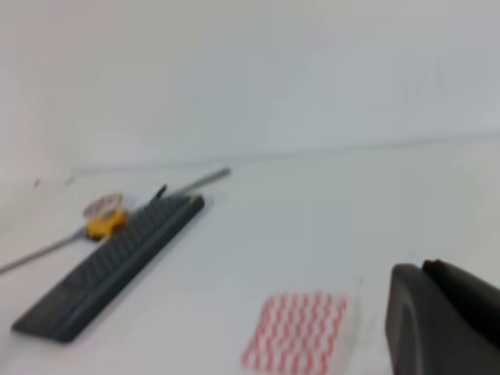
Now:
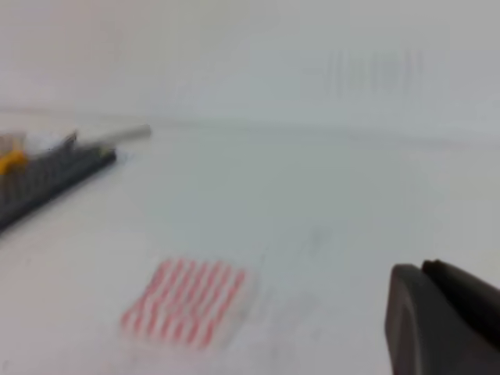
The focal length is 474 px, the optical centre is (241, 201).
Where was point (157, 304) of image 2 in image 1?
[270, 341]
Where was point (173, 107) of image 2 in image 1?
[246, 144]
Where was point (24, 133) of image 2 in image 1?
[120, 194]
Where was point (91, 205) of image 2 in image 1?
[192, 253]
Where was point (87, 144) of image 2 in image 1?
[176, 192]
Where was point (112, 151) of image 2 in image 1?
[200, 196]
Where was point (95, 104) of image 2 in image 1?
[176, 153]
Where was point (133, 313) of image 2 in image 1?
[251, 352]
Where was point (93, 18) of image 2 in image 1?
[162, 79]
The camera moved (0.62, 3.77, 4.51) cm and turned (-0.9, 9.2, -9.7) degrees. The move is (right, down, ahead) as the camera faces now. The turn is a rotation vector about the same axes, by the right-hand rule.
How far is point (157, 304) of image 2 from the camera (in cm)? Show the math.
In image 1: (270, 341)
Lens distortion: small
Corrected for the turn = (270, 341) rotated by (0.9, -9.2, 9.7) degrees = (171, 330)
Parallax in y = 330 − 304 = 26 px
Pixels from centre = 330 − 201 = 129 px
Depth = (focal length × move down − pixels from centre × move ahead) ÷ parallax = (474 × 3.77 − 129 × 4.51) ÷ 26 = (1786.98 − 581.79) ÷ 26 = 1205.19 ÷ 26 = 46.4 cm
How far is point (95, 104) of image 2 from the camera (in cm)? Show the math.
In image 1: (176, 153)
Lens distortion: small
Corrected for the turn = (176, 153) rotated by (0.9, -9.2, 9.7) degrees = (106, 126)
Parallax in y = 126 − 104 = 22 px
Pixels from centre = 126 − 201 = -75 px
Depth = (focal length × move down − pixels from centre × move ahead) ÷ parallax = (474 × 3.77 − (-75) × 4.51) ÷ 22 = (1786.98 − (-338.25)) ÷ 22 = 2125.23 ÷ 22 = 96.6 cm
